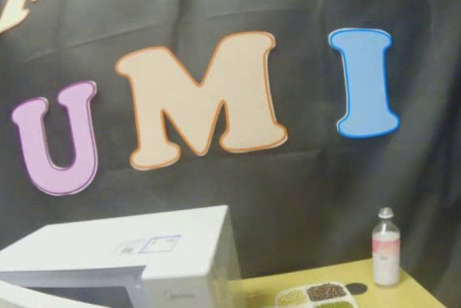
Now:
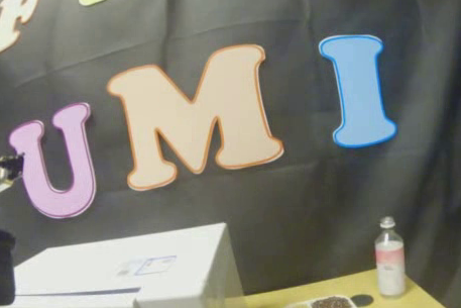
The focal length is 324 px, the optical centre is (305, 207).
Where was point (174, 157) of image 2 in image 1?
[178, 138]
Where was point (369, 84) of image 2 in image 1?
[376, 77]
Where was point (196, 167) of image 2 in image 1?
[199, 149]
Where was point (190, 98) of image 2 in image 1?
[197, 81]
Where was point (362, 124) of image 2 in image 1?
[366, 116]
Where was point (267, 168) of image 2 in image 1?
[270, 153]
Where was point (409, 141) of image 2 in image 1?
[410, 135]
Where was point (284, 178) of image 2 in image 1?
[286, 164]
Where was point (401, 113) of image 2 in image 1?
[405, 108]
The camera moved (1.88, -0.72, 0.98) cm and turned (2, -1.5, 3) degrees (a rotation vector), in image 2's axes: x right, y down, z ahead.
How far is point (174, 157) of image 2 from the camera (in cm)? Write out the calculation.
Same point in image 1: (178, 138)
Lens distortion: too large to triangulate
Depth ~ 67.9 cm
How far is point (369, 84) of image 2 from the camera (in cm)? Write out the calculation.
Same point in image 1: (376, 77)
Lens distortion: too large to triangulate
Depth ~ 72.4 cm
